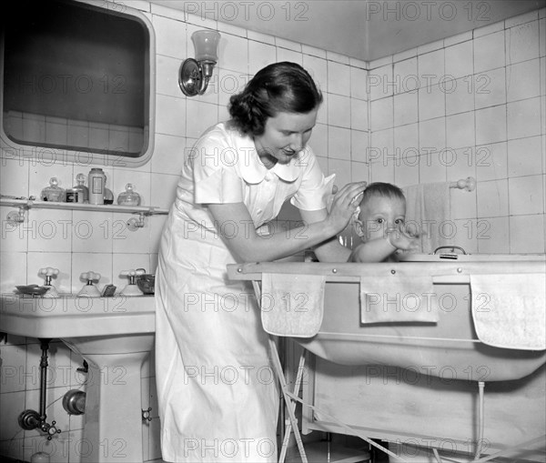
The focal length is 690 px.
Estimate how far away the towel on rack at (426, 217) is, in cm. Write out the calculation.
Edge pixels: (426, 183), (426, 253)
Physical span ≈ 29.0 cm
Span in the image = 253 − 183 = 70 px
Depth = focal length × physical span / span in the image = 690 × 29.0 / 70 = 285.9 cm
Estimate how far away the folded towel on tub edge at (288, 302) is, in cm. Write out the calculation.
Edge pixels: (259, 305), (324, 305)
Physical span ≈ 15.1 cm
Span in the image = 324 − 259 = 65 px
Depth = focal length × physical span / span in the image = 690 × 15.1 / 65 = 160.3 cm
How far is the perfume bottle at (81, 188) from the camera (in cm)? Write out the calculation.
Edge pixels: (77, 173), (84, 203)
Physical span ≈ 10.4 cm
Span in the image = √((84 − 77)² + (203 − 173)²) = 31 px
Depth = focal length × physical span / span in the image = 690 × 10.4 / 31 = 231.5 cm
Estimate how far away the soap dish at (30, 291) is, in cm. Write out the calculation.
Edge pixels: (16, 290), (48, 290)
Physical span ≈ 10.1 cm
Span in the image = 48 − 16 = 32 px
Depth = focal length × physical span / span in the image = 690 × 10.1 / 32 = 217.8 cm
